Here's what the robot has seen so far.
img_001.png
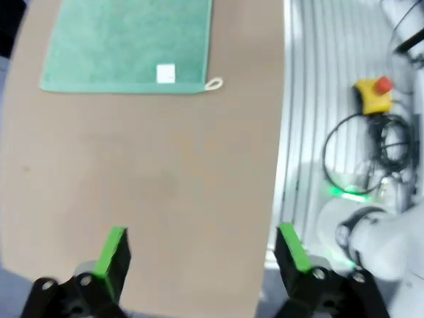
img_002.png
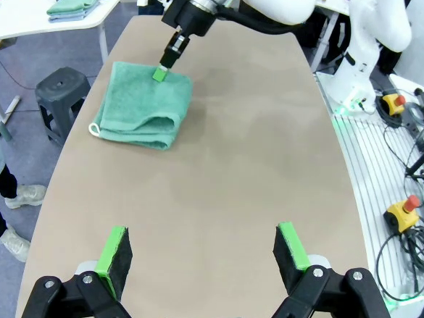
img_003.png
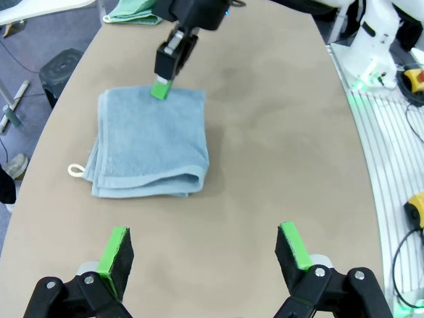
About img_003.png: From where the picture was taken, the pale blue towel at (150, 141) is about 36.8 centimetres away.
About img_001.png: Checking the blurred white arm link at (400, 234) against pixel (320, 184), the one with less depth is the blurred white arm link at (400, 234).
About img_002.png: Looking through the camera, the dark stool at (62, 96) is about 119.7 centimetres away.
